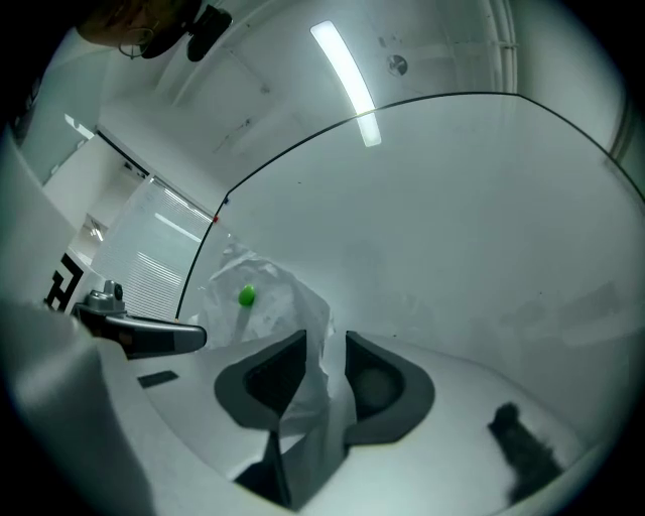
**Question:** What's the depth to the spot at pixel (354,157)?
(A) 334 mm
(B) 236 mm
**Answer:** (B) 236 mm

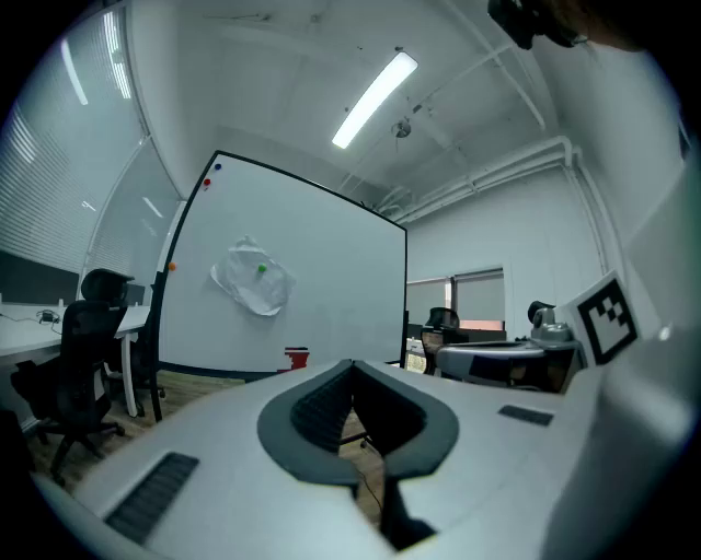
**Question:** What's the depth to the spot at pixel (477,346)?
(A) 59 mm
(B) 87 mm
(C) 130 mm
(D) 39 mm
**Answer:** (C) 130 mm

